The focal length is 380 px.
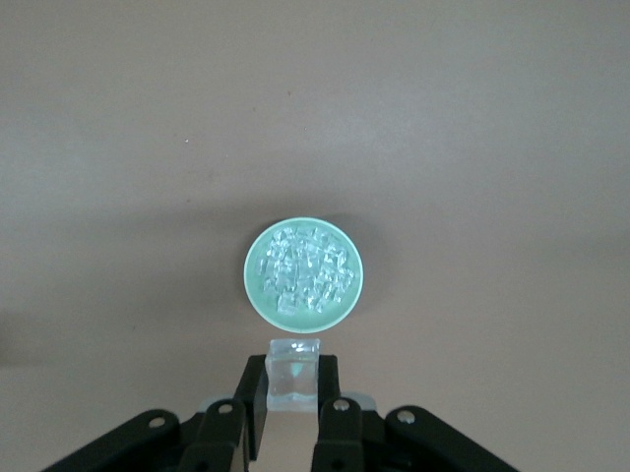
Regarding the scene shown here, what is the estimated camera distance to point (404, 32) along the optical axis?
431mm

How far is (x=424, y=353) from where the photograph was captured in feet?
1.640

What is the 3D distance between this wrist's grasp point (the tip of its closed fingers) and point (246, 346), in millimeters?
357

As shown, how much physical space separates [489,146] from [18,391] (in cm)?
69.6

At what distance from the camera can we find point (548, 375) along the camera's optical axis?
0.504m

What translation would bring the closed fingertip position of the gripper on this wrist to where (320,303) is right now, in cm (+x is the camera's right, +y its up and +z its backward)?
(1.5, -2.0, -29.8)

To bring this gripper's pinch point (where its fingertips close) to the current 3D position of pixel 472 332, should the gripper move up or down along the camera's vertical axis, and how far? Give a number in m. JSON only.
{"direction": "down", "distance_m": 0.065}

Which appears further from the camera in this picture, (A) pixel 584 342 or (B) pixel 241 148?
(A) pixel 584 342

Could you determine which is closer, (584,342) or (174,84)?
(174,84)

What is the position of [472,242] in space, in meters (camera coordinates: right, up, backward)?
(0.193, -0.006, -0.473)

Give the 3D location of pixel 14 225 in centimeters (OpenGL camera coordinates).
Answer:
(-38.2, 1.5, -47.5)

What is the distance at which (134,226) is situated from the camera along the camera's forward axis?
47.4cm

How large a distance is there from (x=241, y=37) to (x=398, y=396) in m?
0.492

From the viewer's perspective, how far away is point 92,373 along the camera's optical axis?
510 millimetres

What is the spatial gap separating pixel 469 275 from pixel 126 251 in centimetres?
43.5

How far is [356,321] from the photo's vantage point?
493 millimetres

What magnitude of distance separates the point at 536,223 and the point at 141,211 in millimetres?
490

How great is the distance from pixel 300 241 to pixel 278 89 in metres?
0.179

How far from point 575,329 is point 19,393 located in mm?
751

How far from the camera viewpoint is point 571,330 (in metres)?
0.493

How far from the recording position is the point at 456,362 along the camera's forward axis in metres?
0.502

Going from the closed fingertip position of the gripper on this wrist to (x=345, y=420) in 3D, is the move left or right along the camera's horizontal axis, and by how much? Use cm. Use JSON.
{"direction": "right", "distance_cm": 1.9}

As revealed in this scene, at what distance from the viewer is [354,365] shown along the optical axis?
50.4cm

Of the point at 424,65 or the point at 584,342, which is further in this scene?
the point at 584,342

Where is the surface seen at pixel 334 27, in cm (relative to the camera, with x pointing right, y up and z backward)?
(1.9, 24.0, -43.0)
